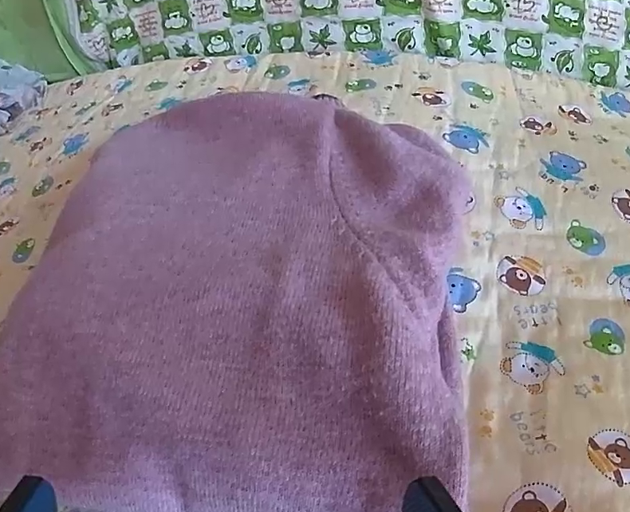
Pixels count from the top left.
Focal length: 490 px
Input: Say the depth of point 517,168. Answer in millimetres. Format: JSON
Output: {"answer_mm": 335}
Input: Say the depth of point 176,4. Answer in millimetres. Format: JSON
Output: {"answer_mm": 469}
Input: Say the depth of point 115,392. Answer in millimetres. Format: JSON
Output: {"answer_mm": 172}
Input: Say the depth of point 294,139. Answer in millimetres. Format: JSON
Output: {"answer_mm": 290}
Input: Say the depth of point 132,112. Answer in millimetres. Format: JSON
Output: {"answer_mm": 452}
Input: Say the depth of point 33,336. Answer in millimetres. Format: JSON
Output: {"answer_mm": 194}
